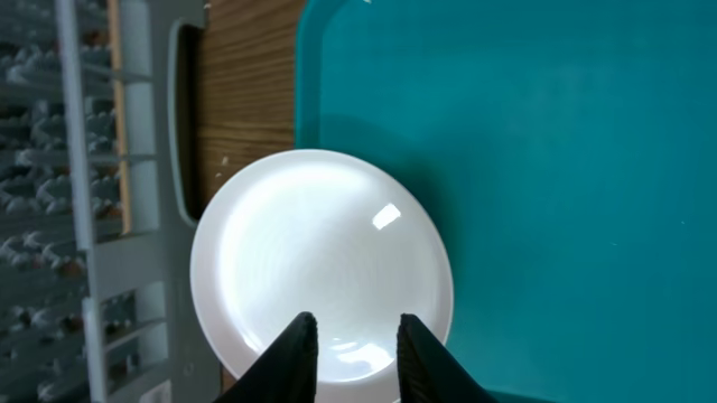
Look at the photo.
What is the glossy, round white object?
It is a white plate.
Give the depth of the rack near (90,168) relative to the camera. Tell me briefly.
Roughly 0.211m from the viewpoint.
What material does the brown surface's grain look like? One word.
Wood
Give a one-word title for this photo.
Tableware
